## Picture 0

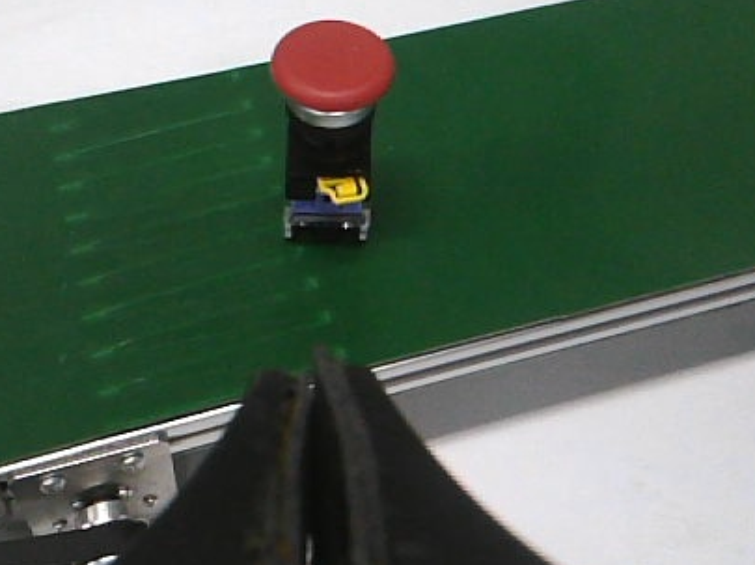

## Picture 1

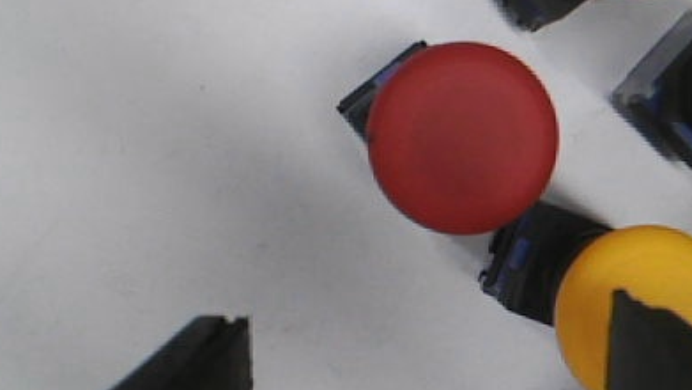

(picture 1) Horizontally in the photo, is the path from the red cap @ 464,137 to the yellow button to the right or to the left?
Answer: right
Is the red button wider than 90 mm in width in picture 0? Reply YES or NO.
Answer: NO
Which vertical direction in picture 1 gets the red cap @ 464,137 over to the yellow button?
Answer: down
